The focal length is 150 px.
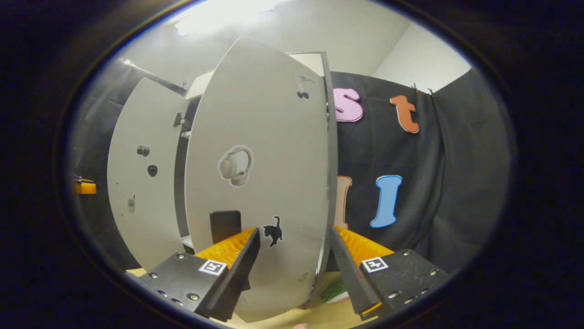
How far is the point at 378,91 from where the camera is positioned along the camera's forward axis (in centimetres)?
63.2

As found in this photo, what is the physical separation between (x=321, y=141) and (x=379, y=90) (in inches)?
28.41

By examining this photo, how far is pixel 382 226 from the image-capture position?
0.62 m

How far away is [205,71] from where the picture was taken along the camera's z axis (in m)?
0.40

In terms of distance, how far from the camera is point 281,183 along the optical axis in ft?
0.72

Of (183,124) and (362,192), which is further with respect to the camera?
(362,192)

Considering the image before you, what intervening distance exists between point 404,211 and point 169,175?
107.2 cm

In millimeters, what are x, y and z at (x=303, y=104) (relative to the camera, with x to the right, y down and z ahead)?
(21, -141, 259)

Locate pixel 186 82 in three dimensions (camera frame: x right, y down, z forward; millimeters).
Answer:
(-800, -731, 687)

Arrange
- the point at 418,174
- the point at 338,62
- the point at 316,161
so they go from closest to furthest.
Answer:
the point at 316,161 → the point at 418,174 → the point at 338,62

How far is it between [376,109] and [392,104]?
131 millimetres

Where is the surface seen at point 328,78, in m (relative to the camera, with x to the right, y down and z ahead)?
(0.099, -0.280, 0.322)

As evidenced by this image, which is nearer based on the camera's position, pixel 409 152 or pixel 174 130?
pixel 174 130

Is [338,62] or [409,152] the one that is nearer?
[409,152]

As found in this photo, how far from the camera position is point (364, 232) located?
2.099 feet

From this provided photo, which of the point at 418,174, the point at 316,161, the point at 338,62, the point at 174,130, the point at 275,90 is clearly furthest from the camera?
the point at 338,62

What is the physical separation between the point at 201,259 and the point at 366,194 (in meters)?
0.72

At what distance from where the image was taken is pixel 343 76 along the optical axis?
0.67 m

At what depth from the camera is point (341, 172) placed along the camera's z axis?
2.171 ft

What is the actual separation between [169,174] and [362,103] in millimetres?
930

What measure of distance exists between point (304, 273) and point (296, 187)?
24.7cm

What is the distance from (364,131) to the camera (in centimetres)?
64.5

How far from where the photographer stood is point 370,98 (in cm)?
63.9
